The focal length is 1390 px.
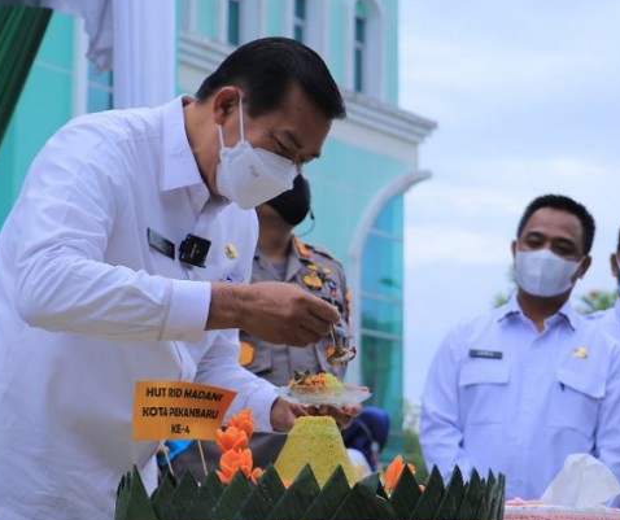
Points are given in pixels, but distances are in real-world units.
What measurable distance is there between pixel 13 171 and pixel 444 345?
1736 millimetres

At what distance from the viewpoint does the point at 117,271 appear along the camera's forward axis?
215cm

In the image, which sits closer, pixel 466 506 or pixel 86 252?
pixel 466 506

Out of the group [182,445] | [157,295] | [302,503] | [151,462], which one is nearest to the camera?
[302,503]

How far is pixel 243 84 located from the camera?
2.46 meters

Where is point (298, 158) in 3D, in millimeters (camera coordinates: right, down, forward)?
(-20, -182, 2497)

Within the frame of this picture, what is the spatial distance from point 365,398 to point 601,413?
2515mm

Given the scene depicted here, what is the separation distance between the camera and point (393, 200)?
17.0m

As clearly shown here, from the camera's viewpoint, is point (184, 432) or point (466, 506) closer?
point (466, 506)

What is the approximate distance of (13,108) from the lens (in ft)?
14.4

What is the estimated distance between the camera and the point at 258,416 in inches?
103

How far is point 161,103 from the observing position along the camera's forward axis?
4.17 metres

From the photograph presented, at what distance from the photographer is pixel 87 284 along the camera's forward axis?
6.99 feet

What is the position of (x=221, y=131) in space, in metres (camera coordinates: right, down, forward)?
(-0.16, -0.23, 2.47)

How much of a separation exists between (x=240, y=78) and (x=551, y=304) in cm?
267

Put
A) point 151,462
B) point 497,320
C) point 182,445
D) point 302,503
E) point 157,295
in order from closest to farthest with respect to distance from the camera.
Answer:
1. point 302,503
2. point 157,295
3. point 151,462
4. point 182,445
5. point 497,320

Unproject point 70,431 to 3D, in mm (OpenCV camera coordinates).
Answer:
(-404, 289, 2339)

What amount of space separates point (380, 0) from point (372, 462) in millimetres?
10624

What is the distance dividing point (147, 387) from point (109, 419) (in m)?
0.23

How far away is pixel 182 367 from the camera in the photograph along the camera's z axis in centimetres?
249

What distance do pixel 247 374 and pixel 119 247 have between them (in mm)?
457

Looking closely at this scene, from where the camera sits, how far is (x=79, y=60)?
6.37 m
